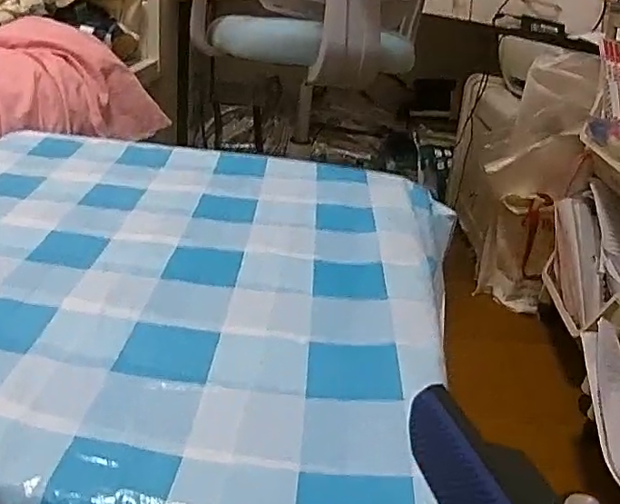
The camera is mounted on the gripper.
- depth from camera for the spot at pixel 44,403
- ~26.7 cm.
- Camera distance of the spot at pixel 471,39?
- ~163.4 cm.
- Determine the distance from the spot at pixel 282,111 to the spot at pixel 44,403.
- ~163.1 cm.
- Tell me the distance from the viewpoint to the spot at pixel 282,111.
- ~180.3 cm.
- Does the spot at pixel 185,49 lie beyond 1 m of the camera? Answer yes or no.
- Yes.
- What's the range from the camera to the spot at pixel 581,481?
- ~80.2 cm.
